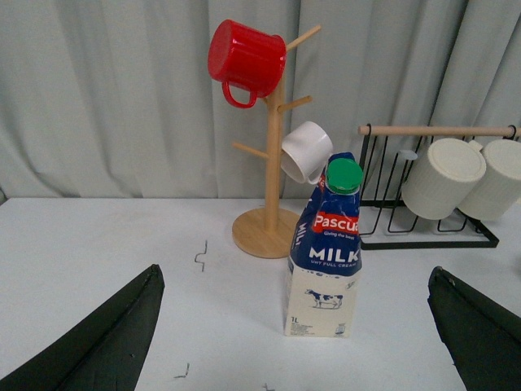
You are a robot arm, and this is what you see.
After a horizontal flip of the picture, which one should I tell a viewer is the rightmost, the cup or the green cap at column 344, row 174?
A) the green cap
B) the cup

B

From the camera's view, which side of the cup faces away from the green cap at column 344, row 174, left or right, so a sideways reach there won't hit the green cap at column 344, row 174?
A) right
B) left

B

